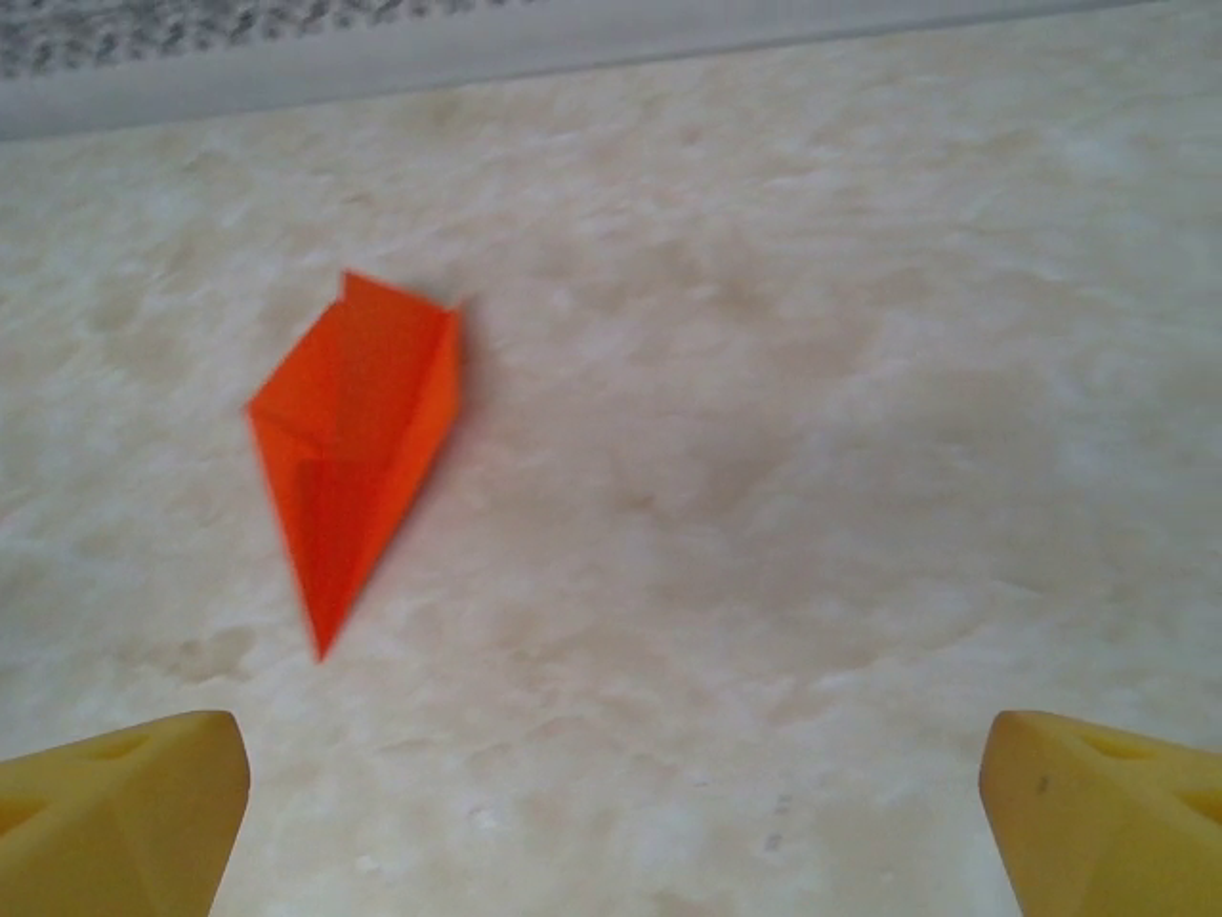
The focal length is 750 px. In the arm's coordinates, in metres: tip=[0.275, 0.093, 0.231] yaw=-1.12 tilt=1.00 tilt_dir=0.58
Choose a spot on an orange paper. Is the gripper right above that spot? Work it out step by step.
Orange paper: pixel (354, 415)
Going straight down, the gripper lands at: (728, 859)
Offset right in the image ≈ -0.169 m
Offset up in the image ≈ 0.200 m
Image right, in the arm's axes = (cos(yaw), sin(yaw)) = (cos(-1.12), sin(-1.12)) = (0.436, -0.900)
Image up, in the arm's axes = (-sin(yaw), cos(yaw)) = (0.900, 0.436)
Move = offset right · image right + offset up · image up = -0.169 · (0.436, -0.900) + 0.200 · (0.900, 0.436) = (0.106, 0.239) m
New position = tip + move = (0.275, 0.093) + (0.106, 0.239) = (0.381, 0.332) m
Length of the move = √(0.106² + 0.239²) = 0.261 m
Lined up (within 0.02 m)? 0.261 ≥ 0.02, so no
